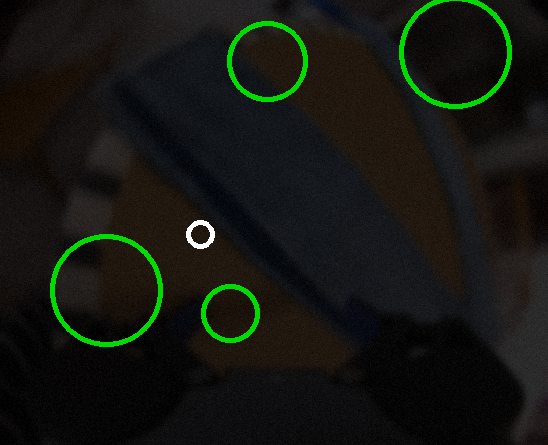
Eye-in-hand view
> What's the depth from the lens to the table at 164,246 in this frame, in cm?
15.2 cm
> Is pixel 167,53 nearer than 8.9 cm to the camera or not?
No
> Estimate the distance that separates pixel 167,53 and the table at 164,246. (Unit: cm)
14.7 cm
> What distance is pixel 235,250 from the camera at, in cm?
17.4 cm
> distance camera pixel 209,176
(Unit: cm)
16.3 cm
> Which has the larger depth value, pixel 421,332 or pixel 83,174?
Pixel 83,174
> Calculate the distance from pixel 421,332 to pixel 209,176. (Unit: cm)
15.0 cm
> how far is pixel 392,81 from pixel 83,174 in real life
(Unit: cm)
41.2 cm
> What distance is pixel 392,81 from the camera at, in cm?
31.5 cm
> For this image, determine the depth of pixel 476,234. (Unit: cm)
37.8 cm
